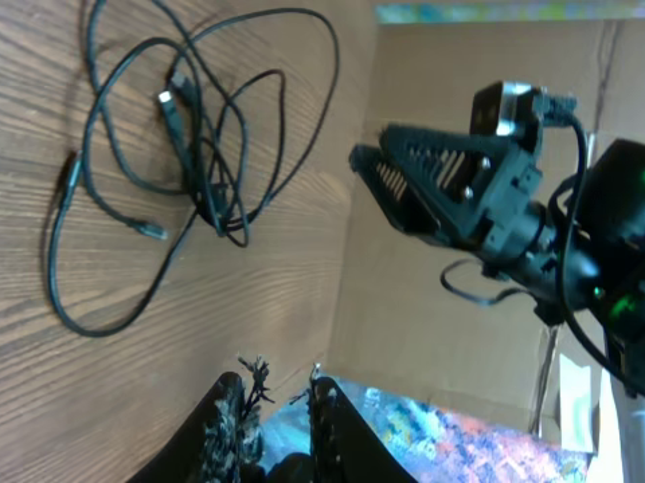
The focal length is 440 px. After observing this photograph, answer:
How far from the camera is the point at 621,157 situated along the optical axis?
1.060 feet

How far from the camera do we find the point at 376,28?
37.95 inches

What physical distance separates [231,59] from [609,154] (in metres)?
0.349

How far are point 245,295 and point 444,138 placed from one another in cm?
37.0

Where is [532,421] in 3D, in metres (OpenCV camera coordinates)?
(0.419, 0.363, 0.910)

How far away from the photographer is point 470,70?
3.100ft

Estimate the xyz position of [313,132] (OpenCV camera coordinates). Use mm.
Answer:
(-15, -178, 712)

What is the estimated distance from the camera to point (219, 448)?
0.213 feet

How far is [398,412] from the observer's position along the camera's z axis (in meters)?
0.995

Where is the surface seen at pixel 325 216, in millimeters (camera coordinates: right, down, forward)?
(5, -47, 837)

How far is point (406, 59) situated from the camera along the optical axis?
3.223 feet

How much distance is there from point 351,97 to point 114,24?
620 millimetres

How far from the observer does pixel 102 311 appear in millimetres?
335

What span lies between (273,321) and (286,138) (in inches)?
10.93

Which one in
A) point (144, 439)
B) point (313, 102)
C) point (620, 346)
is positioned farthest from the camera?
point (313, 102)

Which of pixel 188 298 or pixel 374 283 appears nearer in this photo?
pixel 188 298

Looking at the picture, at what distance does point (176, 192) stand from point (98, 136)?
10.5 cm

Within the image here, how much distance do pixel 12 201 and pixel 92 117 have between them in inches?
3.23

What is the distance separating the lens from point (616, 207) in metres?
0.319

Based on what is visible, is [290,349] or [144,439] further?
[290,349]

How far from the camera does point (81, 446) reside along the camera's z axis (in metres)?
0.334

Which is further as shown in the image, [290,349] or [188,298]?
[290,349]

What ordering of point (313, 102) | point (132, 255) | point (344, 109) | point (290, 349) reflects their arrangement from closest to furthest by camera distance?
point (132, 255)
point (313, 102)
point (290, 349)
point (344, 109)
